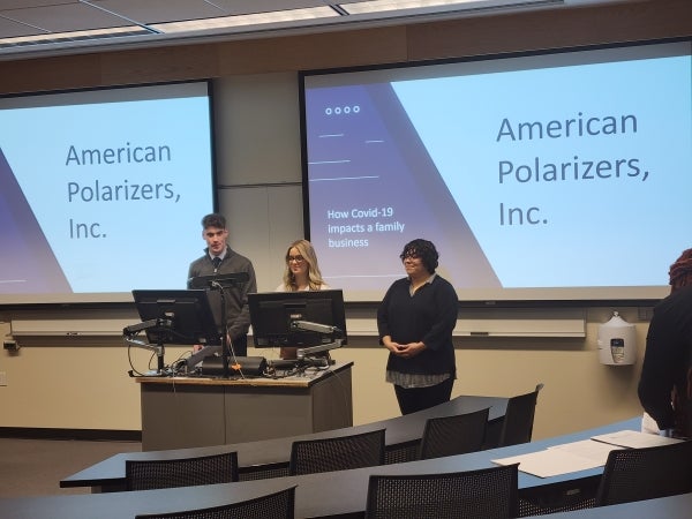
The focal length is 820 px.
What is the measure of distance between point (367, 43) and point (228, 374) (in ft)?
9.74

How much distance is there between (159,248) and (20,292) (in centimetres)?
141

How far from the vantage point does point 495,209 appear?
599 cm

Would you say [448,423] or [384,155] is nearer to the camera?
[448,423]

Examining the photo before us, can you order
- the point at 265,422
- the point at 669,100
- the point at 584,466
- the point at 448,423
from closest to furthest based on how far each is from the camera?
the point at 584,466 < the point at 448,423 < the point at 265,422 < the point at 669,100

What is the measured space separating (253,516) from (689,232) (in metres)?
4.24

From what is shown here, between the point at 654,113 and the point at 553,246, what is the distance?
114cm

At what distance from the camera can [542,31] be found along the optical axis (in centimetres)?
584

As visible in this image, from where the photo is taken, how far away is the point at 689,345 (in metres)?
2.81

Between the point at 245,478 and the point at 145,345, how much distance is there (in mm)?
1408

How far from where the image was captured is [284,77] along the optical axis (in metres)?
6.50

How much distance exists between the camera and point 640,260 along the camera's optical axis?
566 cm

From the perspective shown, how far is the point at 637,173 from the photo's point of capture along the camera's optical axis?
223 inches

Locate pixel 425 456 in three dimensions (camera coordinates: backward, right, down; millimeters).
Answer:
(-3445, 334, 831)

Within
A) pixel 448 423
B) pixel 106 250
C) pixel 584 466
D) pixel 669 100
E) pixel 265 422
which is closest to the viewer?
pixel 584 466

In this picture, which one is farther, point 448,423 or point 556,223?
point 556,223

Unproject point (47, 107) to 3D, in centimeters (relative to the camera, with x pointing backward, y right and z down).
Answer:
(-700, -256, -130)

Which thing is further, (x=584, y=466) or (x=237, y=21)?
(x=237, y=21)

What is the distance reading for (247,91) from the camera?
21.6 feet

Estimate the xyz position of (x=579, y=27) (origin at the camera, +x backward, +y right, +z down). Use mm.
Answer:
(-5770, 1653, -1645)

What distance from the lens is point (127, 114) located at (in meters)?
6.79

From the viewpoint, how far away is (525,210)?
592 centimetres

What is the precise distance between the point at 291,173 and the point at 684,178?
9.51ft
